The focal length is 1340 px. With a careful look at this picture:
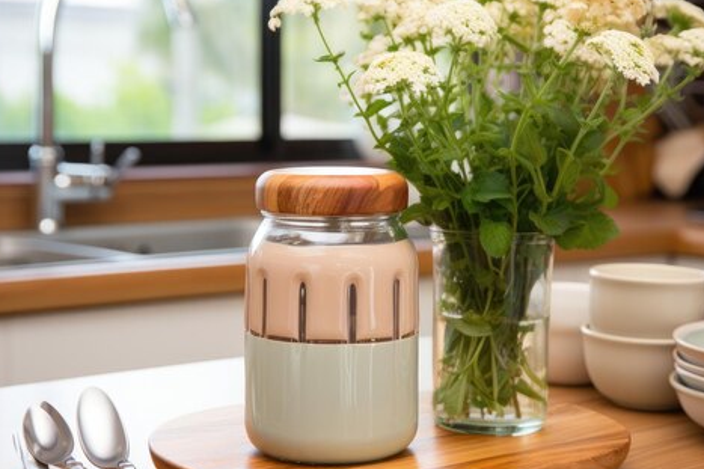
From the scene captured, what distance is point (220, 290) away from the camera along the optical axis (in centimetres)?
233

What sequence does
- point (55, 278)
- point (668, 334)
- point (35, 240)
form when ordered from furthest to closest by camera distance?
point (35, 240)
point (55, 278)
point (668, 334)

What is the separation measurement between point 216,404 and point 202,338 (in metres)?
0.96

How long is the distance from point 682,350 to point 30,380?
1219 millimetres

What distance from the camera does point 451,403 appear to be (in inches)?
46.5

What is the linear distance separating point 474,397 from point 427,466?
13cm

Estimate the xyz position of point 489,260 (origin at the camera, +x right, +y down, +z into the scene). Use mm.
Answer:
(120, 22, 1170)

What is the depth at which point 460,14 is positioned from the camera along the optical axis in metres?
1.07

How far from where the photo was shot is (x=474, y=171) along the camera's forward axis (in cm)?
116

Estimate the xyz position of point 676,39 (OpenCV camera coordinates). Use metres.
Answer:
(0.29, -0.17, 1.18)

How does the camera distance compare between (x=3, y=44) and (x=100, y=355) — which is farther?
(x=3, y=44)

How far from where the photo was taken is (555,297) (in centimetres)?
146

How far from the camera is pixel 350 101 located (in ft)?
3.92

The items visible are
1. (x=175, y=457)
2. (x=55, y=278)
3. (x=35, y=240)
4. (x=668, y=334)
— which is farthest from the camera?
(x=35, y=240)

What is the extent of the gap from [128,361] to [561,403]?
1074 mm

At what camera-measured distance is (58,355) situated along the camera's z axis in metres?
2.18

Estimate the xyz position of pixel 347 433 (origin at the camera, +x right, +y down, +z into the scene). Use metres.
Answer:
(0.00, 0.16, 1.05)

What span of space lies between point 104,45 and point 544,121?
7.23 ft

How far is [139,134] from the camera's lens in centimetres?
328

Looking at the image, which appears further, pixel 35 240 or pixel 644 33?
pixel 35 240

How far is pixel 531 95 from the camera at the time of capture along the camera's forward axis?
44.5 inches

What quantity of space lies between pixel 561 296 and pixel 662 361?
17 centimetres
